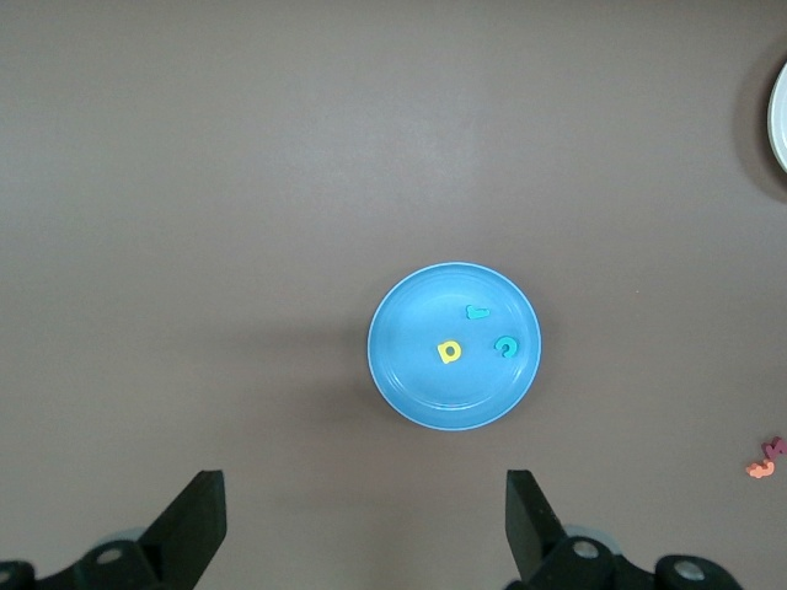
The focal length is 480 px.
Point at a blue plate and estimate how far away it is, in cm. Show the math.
Pixel: (455, 334)
Edge pixels: (368, 346), (540, 346)
Size in the image = 540 - 368 = 172 px
True size ≈ 19.8 cm
Distance from the camera = focal length * true size / size in the image = 480 * 19.8 / 172 = 55.3 cm
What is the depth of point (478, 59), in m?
0.521
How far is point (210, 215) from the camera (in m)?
0.543
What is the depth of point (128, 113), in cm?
52.6
